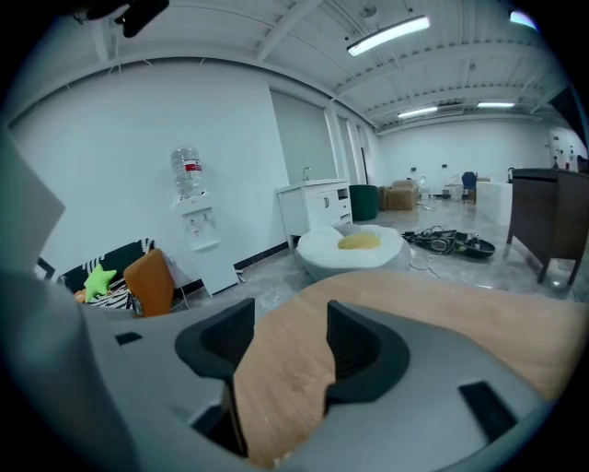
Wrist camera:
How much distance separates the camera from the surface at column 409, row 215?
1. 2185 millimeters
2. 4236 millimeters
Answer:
1
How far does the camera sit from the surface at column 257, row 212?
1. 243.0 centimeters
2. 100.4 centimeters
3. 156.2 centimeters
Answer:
3
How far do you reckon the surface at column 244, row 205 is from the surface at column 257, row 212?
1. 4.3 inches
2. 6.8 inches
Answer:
2
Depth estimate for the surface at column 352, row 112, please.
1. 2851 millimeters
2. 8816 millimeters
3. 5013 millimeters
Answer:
1
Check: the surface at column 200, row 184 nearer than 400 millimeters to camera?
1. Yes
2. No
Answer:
2
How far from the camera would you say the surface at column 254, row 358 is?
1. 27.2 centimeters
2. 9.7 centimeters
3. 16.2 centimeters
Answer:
3
